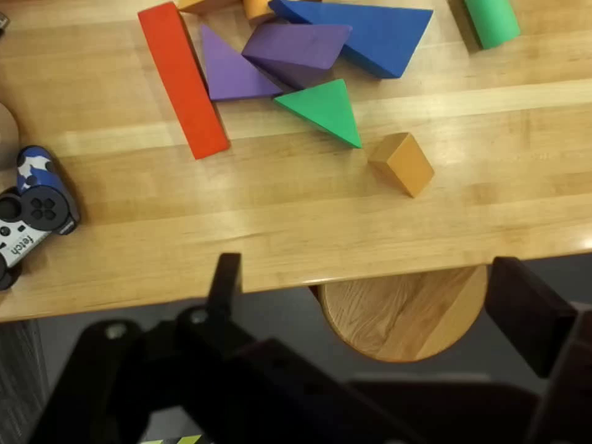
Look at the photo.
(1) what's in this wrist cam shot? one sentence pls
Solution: A wooden table with colored blocks and a game controller on it, a round wooden stool by its edge, and dark gripper parts in the foreground.
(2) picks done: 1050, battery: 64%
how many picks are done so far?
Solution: 1050 picks
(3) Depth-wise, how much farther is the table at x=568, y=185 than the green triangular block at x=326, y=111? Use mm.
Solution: Approx. 85 mm
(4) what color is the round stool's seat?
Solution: The stool's seat is light brown wood.
